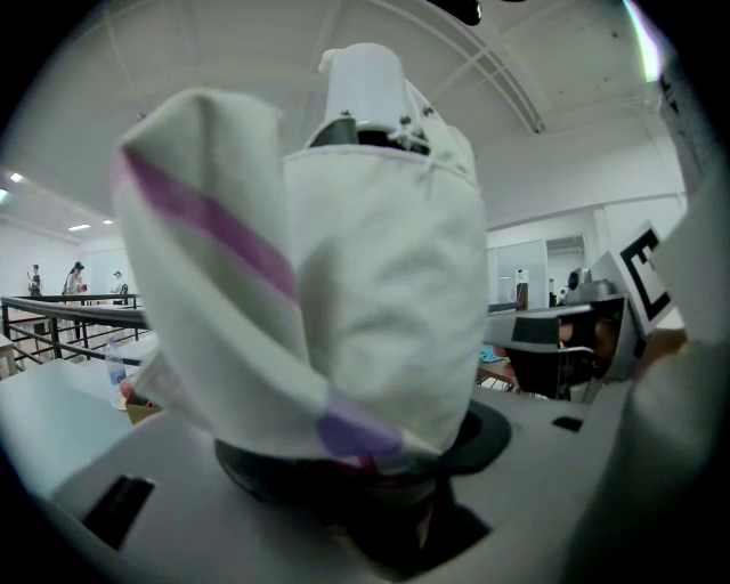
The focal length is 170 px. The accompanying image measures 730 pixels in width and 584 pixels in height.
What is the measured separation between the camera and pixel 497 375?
687mm

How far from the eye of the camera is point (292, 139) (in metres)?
2.222

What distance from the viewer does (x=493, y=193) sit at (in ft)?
7.821

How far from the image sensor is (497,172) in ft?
7.255

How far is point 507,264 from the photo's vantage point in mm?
3680

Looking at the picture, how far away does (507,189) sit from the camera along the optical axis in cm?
214.0

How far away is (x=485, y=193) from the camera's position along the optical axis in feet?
8.318
